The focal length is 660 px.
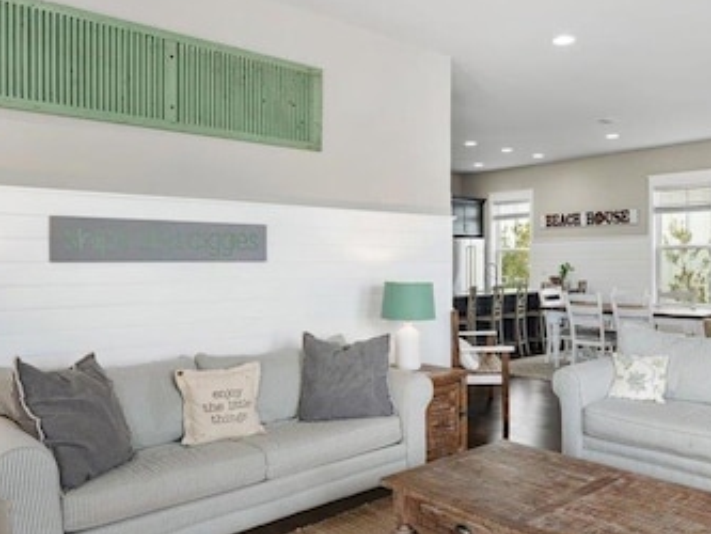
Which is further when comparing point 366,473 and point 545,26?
point 545,26

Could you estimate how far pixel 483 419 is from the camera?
5539mm

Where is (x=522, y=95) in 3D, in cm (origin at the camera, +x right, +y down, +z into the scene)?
(164, -167, 635)

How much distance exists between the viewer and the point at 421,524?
104 inches

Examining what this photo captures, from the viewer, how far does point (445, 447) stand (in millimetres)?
4347

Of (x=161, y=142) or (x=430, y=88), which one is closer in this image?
(x=161, y=142)

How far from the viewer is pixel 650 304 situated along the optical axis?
7.52 metres

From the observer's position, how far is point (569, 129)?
785cm

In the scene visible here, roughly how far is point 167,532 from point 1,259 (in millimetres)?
1528

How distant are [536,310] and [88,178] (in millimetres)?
7017

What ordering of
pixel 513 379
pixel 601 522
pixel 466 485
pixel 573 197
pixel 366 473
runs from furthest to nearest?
pixel 573 197, pixel 513 379, pixel 366 473, pixel 466 485, pixel 601 522

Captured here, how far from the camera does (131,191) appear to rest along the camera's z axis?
3.80 metres

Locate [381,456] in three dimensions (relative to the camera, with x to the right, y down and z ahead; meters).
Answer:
(0.15, 1.05, 3.66)

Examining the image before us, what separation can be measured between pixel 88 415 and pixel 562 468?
204 centimetres

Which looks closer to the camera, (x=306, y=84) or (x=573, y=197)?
(x=306, y=84)

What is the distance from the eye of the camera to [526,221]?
35.8 ft

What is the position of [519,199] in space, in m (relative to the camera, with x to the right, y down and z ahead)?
(2.79, -1.13, 10.96)

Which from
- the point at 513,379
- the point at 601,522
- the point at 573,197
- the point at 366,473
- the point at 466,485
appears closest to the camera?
the point at 601,522

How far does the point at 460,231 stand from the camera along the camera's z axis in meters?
11.2

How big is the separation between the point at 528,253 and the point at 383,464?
773 centimetres

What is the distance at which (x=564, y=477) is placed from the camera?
2.70m

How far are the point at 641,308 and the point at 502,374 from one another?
3334 mm

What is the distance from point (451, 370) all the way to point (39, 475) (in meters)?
2.62
